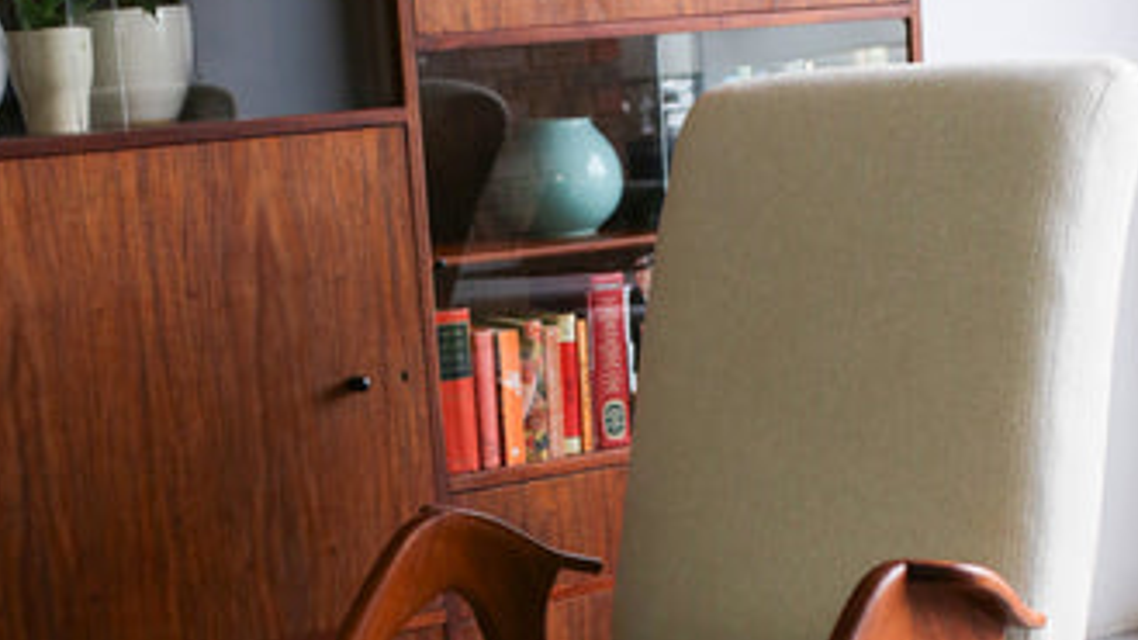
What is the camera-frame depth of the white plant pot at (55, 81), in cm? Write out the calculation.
Opposite edges: (50, 26), (50, 137)
True span parallel to the image plane ≈ 12.1 cm
Span in pixels = 137 - 26 = 111 px
Focal length ≈ 2210 px
Distance = focal length × true span / span in pixels = 2210 × 12.1 / 111 = 240.9 cm
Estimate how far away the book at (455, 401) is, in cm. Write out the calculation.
Opposite edges: (451, 309), (463, 473)
True span parallel to the image plane ≈ 19.9 cm
Span in pixels = √((463 - 451)² + (473 - 309)²) = 164 px
Distance = focal length × true span / span in pixels = 2210 × 19.9 / 164 = 268.2 cm
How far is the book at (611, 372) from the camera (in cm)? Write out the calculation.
Opposite edges: (606, 275), (614, 449)
True span parallel to the image plane ≈ 21.9 cm
Span in pixels = √((614 - 606)² + (449 - 275)²) = 174 px
Distance = focal length × true span / span in pixels = 2210 × 21.9 / 174 = 278.2 cm
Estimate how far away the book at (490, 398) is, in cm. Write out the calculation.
Opposite edges: (482, 327), (491, 471)
True span parallel to the image plane ≈ 17.6 cm
Span in pixels = √((491 - 482)² + (471 - 327)²) = 144 px
Distance = focal length × true span / span in pixels = 2210 × 17.6 / 144 = 270.1 cm
